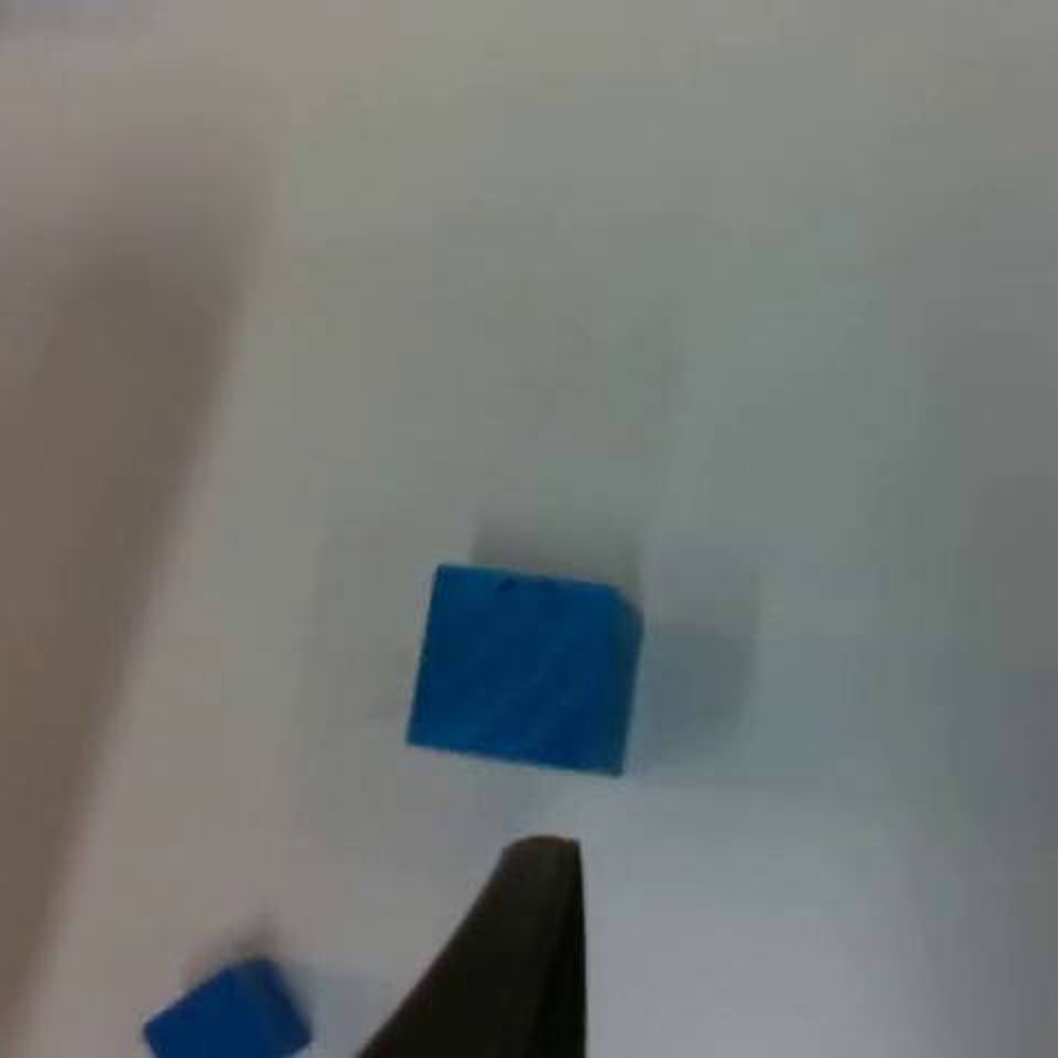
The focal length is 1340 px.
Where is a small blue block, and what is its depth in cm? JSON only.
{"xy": [527, 662], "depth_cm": 34.3}
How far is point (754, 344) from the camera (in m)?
0.408
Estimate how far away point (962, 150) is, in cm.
41.4
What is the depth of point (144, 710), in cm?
40.9
